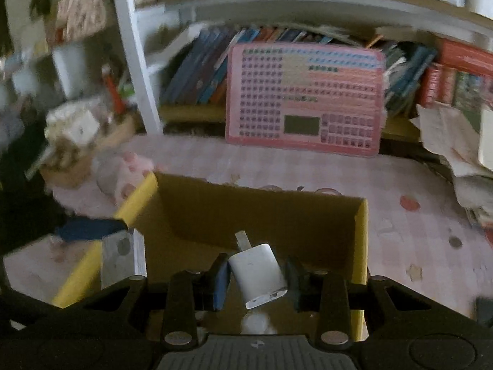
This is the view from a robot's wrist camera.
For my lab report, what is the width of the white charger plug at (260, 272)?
2.3 cm.
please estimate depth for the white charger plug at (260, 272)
13.1 cm.
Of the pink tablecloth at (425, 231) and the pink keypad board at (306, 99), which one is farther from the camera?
The pink keypad board.
